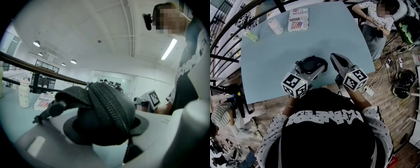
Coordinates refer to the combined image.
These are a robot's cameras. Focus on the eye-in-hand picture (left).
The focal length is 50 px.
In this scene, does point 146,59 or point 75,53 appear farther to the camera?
point 75,53

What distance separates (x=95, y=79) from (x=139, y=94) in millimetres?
4353

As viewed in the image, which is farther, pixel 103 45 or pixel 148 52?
pixel 103 45

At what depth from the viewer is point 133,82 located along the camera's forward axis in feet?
14.169

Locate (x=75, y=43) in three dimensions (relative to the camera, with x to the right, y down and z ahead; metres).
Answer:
(-2.230, -2.894, 2.646)

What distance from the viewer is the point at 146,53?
7.278 feet

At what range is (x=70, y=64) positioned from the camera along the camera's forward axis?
498.8 centimetres

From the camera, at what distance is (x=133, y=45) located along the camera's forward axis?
2.032 metres

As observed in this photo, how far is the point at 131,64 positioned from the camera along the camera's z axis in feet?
9.335

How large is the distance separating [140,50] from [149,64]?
3.503 feet

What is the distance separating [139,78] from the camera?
261.2 cm

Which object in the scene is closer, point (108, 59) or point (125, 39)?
point (125, 39)

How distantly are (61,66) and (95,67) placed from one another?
16.007 ft

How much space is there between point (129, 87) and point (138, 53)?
3057 mm

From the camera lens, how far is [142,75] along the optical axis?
2547 millimetres

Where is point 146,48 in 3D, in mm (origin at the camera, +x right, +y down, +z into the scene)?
(2176, -1927, 1863)

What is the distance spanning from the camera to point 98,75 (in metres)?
5.465
